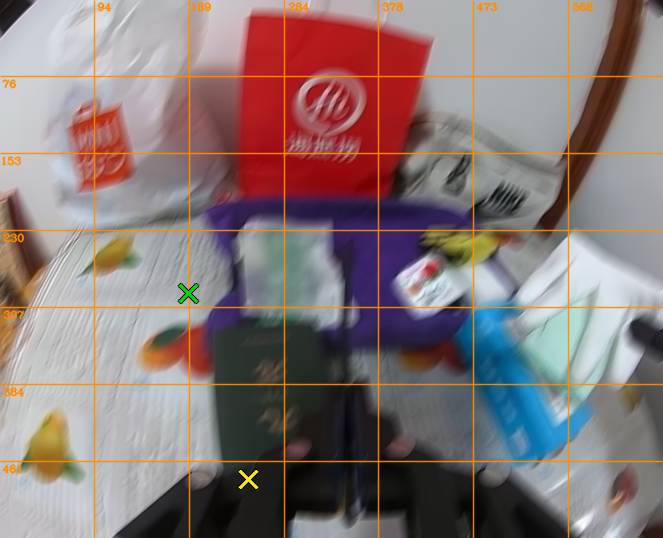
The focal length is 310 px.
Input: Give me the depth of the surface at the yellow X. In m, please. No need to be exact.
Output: ~0.06 m
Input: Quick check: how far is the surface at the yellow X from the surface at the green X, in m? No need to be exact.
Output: ~0.26 m
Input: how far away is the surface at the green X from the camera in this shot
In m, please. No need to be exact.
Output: ~0.29 m
